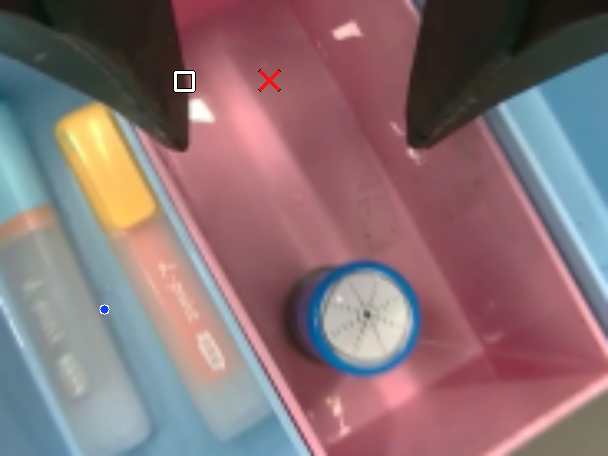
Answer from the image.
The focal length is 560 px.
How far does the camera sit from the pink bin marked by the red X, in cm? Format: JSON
{"result_cm": 20.3}
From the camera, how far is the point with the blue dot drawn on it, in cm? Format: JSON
{"result_cm": 18.1}
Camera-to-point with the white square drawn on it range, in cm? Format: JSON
{"result_cm": 14.3}
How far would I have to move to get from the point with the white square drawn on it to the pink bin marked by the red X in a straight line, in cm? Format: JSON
{"result_cm": 6.5}
